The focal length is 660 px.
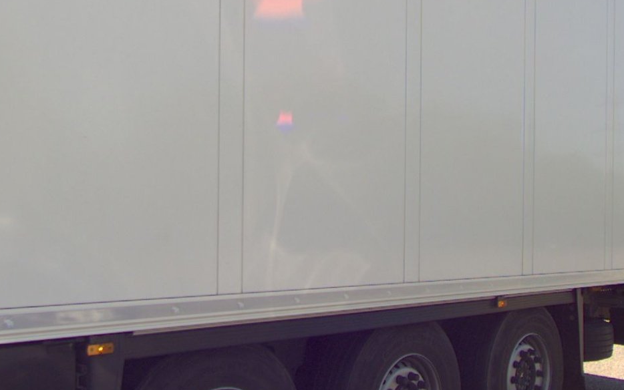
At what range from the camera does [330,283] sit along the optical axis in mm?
3136

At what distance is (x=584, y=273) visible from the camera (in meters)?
4.86

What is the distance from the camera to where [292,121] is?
3.09 metres

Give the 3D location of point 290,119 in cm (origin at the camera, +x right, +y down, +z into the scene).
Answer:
(-10, -33, 307)

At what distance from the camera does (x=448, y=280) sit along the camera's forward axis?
3.64 m

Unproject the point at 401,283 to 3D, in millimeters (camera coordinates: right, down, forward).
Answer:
(449, 437, 3368)

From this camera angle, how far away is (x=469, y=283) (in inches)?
151

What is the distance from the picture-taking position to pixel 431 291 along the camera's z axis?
150 inches

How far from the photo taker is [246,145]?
286 cm

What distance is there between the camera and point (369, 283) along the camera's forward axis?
333 centimetres

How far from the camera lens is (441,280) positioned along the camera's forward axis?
3594mm
